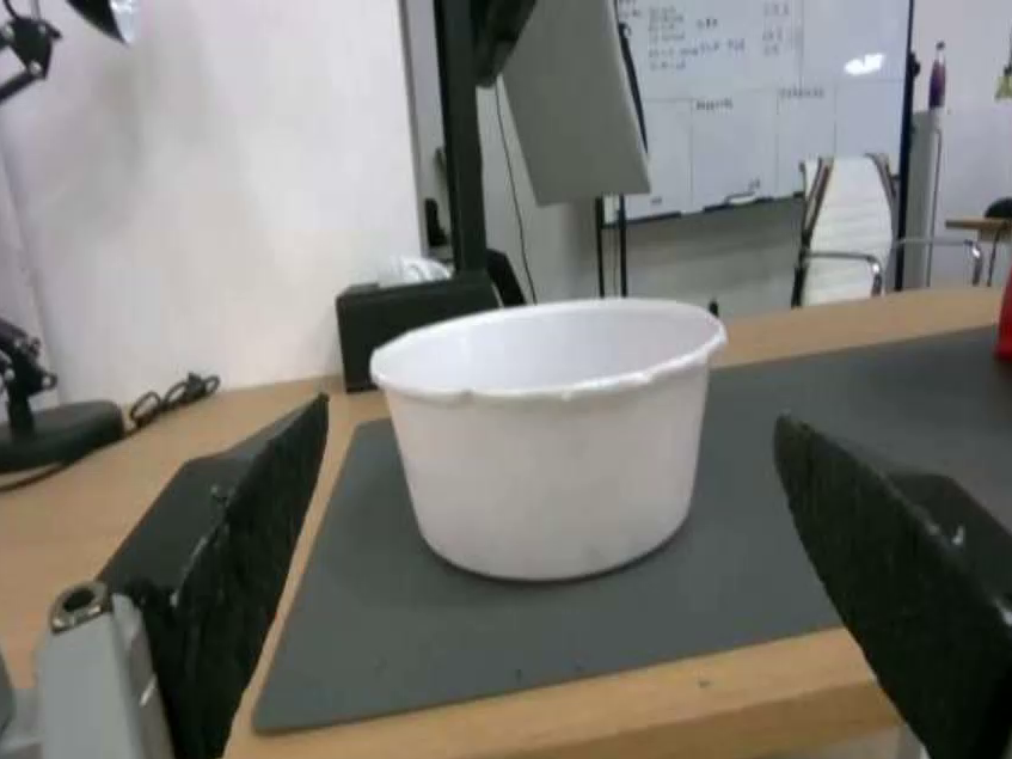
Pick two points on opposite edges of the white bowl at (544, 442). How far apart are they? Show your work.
Actual size ≈ 17.8 cm
Endpoints: (403, 460), (701, 423)
Size in pixels = √((701 - 403)² + (460 - 423)²) = 300 px
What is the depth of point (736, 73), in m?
2.856
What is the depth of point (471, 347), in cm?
48.2
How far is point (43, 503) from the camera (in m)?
0.538
